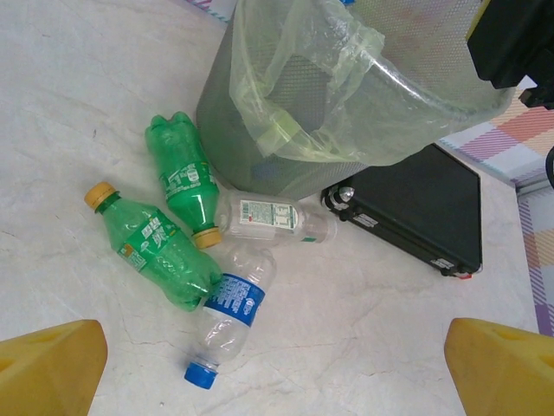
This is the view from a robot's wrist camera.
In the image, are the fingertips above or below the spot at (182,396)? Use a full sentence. The fingertips appear above the spot at (182,396) in the image.
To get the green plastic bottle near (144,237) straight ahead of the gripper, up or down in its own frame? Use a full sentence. To aim directly at the green plastic bottle near (144,237), the end effector must shift, in its own frame, down.
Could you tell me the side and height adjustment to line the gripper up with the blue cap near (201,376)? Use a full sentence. For a straight-on approach to the blue cap near (201,376), shift the end effector 2.8 inches left and 8.9 inches down.
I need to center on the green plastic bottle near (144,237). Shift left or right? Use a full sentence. Aligning the TCP with the green plastic bottle near (144,237) requires a shift to the left.
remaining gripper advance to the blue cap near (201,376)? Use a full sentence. To be level with the blue cap near (201,376), the gripper must still advance 6.4 inches.
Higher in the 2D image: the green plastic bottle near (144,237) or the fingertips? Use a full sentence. In the 2D image, the green plastic bottle near (144,237) appears higher than the fingertips.
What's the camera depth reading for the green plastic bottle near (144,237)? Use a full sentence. Relative to the camera, the green plastic bottle near (144,237) sits at a depth of 13.1 inches.
